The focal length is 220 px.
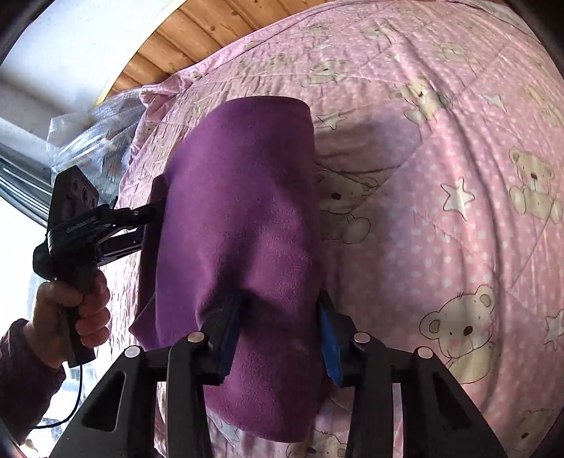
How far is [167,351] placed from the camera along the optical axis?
6.5cm

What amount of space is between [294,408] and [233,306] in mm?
63

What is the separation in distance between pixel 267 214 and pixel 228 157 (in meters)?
0.04

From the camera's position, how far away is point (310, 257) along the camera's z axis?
10.0cm

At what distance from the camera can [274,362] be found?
90 millimetres

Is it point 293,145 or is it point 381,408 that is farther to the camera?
point 293,145

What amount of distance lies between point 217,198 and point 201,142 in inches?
2.05

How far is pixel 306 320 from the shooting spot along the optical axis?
95 mm

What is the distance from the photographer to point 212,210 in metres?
0.12

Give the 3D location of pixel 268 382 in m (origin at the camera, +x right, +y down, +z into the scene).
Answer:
(-0.006, 0.073, 0.087)

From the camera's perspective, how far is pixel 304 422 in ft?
0.27

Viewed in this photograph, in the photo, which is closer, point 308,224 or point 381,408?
point 381,408

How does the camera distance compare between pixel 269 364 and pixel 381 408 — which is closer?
pixel 381 408

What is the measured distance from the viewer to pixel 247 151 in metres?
0.12

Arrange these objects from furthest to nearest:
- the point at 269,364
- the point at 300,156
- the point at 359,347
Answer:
1. the point at 300,156
2. the point at 269,364
3. the point at 359,347

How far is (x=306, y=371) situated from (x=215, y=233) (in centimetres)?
8.7

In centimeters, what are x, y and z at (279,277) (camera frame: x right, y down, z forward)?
(-0.1, 2.3, 10.2)

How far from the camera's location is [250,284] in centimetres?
10.9

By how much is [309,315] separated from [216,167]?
3.90 inches

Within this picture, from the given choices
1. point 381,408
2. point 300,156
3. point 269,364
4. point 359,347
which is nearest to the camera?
point 381,408

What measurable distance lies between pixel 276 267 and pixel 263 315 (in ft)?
0.08

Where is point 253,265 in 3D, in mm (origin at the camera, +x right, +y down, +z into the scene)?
(-15, 19, 111)

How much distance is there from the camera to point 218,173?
12.6 cm
